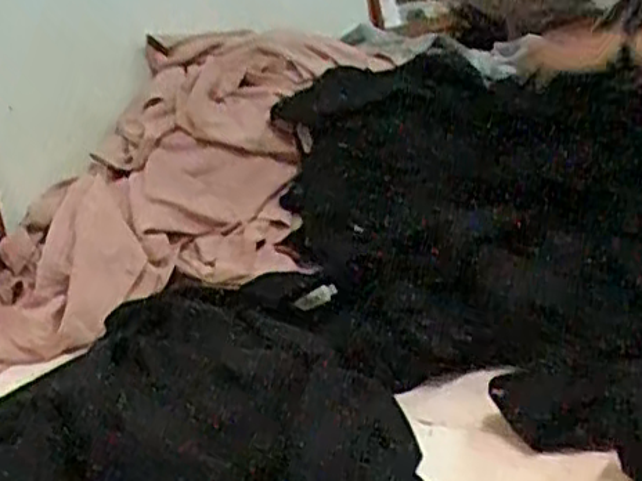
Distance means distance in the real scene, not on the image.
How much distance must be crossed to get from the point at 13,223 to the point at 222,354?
71.1 cm

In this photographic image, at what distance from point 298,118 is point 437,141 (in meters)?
0.315

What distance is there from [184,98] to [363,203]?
0.485 m

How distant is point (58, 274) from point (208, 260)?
227mm

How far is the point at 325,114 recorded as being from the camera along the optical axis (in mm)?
1573

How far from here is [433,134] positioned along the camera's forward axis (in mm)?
1654

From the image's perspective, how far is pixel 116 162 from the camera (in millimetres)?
1393

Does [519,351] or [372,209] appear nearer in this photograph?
[519,351]

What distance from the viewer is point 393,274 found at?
1.805 m

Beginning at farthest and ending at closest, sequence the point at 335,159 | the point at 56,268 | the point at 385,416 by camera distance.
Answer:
1. the point at 335,159
2. the point at 56,268
3. the point at 385,416

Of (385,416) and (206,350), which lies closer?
(385,416)

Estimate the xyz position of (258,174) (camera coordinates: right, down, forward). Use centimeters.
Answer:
(-10.4, -10.8, 135.9)

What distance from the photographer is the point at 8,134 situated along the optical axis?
1394 millimetres

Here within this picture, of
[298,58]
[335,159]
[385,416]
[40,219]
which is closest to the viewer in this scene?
[385,416]

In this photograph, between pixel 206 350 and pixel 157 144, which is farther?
pixel 157 144

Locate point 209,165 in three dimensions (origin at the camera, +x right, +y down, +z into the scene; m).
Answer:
(-0.182, -0.123, 1.346)

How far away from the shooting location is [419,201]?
5.594 feet

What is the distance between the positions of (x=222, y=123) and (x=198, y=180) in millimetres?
161

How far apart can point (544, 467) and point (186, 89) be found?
1005 mm

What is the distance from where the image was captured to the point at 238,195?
53.30 inches

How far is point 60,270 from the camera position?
1.168 metres

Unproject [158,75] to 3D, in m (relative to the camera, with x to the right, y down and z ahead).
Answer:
(-0.299, -0.304, 1.520)

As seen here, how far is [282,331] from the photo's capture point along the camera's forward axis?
0.852 m
